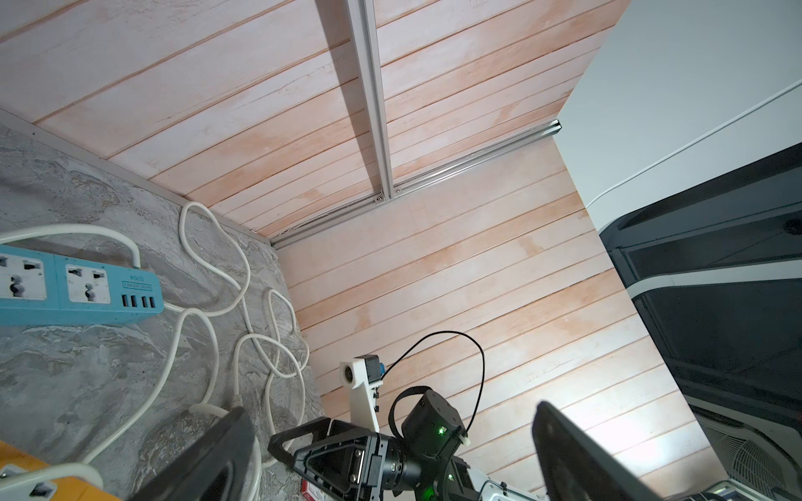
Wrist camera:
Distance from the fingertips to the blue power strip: 12.7 in.
